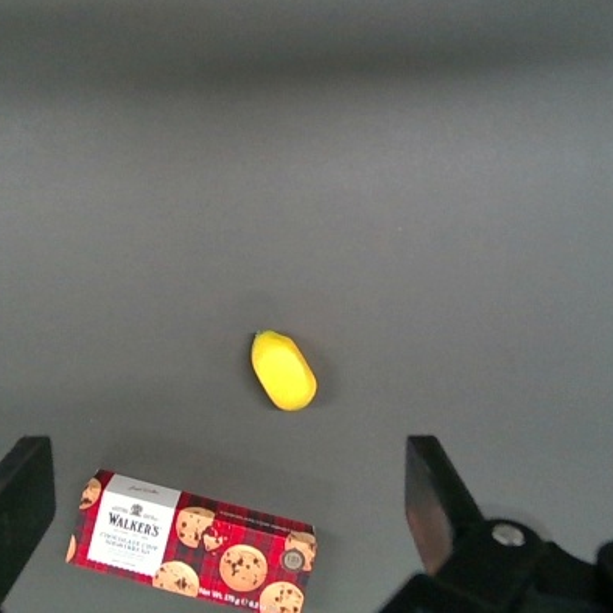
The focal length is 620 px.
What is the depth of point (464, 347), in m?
0.598
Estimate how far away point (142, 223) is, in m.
0.616
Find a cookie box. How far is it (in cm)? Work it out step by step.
Position in the image: (185, 543)
Opposite edges: (79, 516), (308, 576)
Span in pixels = √((308 - 79)² + (576 - 516)²) = 237 px
Physical span ≈ 21.5 cm
Distance from the camera = focal length · physical span / span in pixels = 620 · 21.5 / 237 = 56.2 cm
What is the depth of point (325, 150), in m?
0.603
